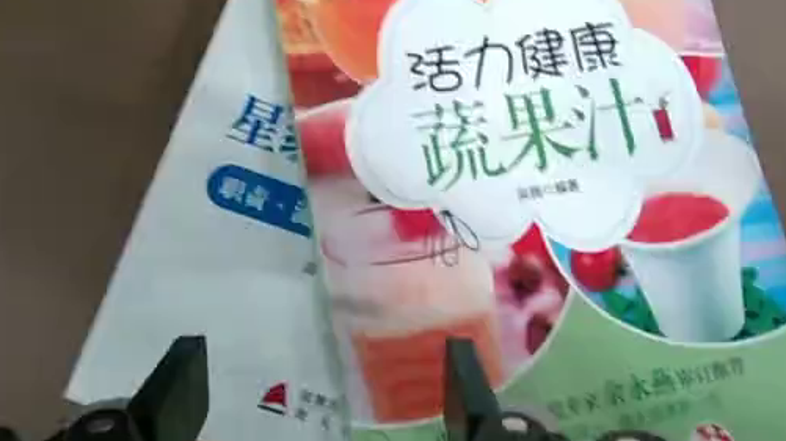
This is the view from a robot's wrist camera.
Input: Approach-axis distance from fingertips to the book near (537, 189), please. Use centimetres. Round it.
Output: around 8 cm
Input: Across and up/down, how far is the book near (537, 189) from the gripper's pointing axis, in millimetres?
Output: right 74 mm, up 31 mm
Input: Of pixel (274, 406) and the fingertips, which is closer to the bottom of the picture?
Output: pixel (274, 406)
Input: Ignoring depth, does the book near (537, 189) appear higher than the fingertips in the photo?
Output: yes
